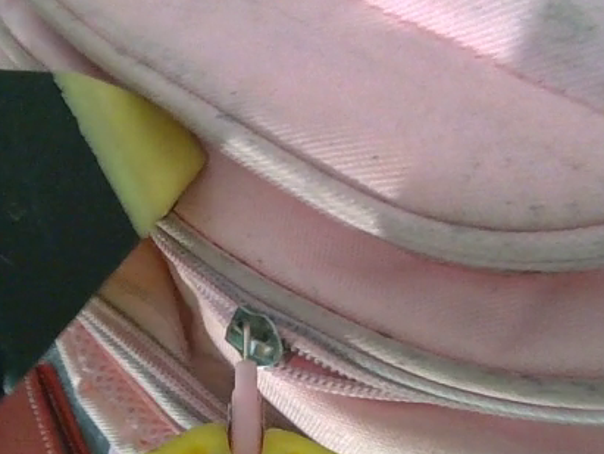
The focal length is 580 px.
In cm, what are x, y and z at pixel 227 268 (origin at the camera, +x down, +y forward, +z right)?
(0.9, 11.9, -1.6)

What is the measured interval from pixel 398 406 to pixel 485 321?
0.025 m

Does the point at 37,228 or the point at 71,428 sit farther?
the point at 71,428

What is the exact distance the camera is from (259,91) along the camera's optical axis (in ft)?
0.360

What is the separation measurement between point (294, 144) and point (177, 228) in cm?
3.7

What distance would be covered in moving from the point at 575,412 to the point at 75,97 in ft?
0.355

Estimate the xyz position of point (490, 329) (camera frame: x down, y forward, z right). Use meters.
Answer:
(0.018, 0.104, 0.033)

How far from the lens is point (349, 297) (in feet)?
0.363

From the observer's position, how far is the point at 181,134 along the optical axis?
0.400 feet

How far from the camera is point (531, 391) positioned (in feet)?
0.332

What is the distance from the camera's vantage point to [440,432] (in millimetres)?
112

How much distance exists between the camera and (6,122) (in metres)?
0.097

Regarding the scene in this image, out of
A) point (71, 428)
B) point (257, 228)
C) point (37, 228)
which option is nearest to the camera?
point (37, 228)

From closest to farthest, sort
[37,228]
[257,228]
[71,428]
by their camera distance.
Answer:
[37,228], [257,228], [71,428]

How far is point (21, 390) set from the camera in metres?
0.229

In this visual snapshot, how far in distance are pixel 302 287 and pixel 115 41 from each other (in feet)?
0.220

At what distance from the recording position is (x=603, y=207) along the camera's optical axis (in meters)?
0.093

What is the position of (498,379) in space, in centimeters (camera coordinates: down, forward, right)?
(2.7, 10.3, 3.4)

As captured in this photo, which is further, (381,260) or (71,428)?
(71,428)

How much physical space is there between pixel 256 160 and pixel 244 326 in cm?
3.4

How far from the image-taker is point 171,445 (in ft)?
0.266
